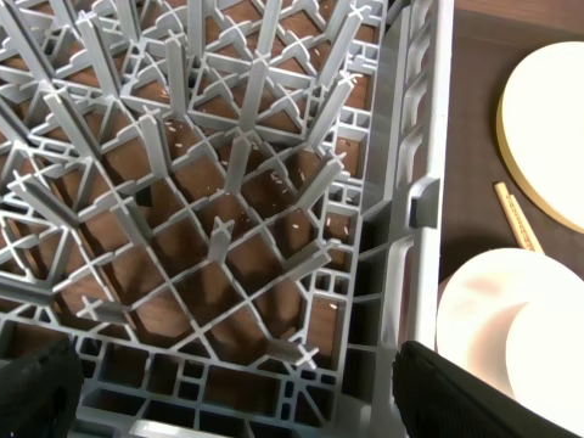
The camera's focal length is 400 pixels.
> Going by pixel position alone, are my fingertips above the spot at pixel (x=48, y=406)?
Yes.
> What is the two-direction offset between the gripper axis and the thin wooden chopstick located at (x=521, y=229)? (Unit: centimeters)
Right 22.5 cm / down 7.1 cm.
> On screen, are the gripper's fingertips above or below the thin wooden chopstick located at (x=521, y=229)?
Below.
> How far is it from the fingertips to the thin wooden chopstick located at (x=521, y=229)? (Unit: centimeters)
31.2 cm.
